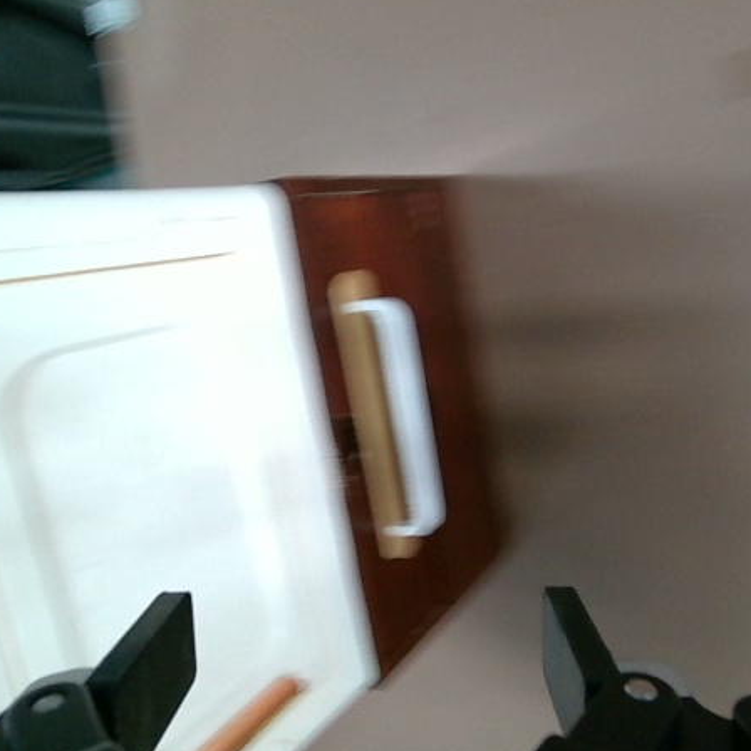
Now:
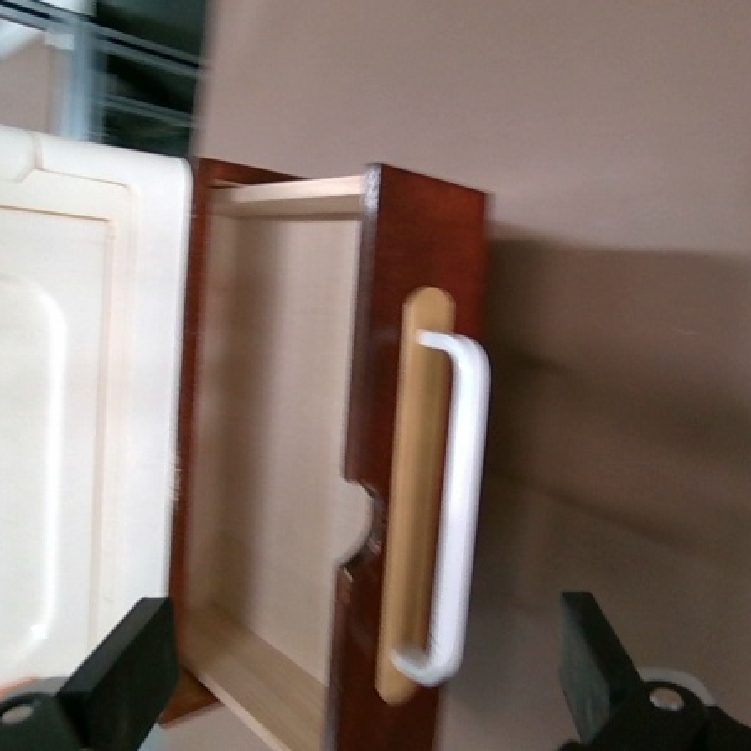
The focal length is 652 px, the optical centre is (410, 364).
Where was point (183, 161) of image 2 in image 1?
[256, 184]
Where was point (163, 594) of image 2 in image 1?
[347, 572]
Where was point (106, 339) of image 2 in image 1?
[249, 359]
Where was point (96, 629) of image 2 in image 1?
[312, 618]
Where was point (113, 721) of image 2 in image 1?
on the gripper
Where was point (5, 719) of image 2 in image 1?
on the gripper
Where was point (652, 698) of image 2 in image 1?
on the gripper
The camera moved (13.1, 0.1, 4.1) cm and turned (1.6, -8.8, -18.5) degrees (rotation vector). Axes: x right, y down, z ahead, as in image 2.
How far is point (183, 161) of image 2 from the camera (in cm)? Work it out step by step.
Match in image 1: (256, 184)
Lens distortion: small
Corrected for the turn = (256, 184) rotated by (-1.6, 8.8, 18.5) degrees = (418, 183)
Shift in x = 418 − 183 = 235 px
Pixels from centre = 418 − 410 = 8 px
Depth = (focal length × move right − pixels from centre × move ahead) / shift = (652 × 13.1 − 8 × 4.1) / 235 = (8541.2 − 32.8) / 235 = 8508.4 / 235 = 36.2 cm
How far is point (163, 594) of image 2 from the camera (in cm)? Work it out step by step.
Match in image 1: (347, 572)
Lens distortion: small
Corrected for the turn = (347, 572) rotated by (-1.6, 8.8, 18.5) degrees = (380, 575)
Shift in x = 380 − 163 = 217 px
Pixels from centre = 380 − 410 = -30 px
Depth = (focal length × move right − pixels from centre × move ahead) / shift = (652 × 13.1 − (-30) × 4.1) / 217 = (8541.2 − (-123)) / 217 = 8664.2 / 217 = 39.9 cm
